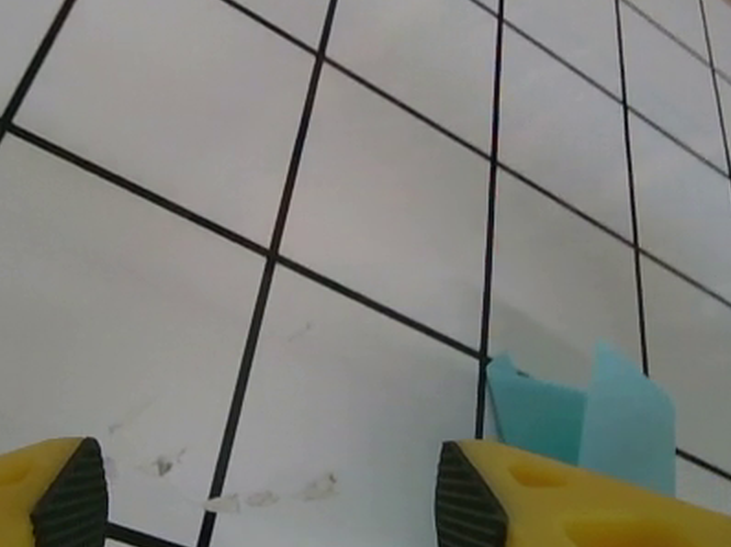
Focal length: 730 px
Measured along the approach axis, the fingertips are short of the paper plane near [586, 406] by 17 cm.
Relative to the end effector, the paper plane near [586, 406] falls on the right.
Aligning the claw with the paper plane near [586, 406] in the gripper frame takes 14 cm to the right and 14 cm down.
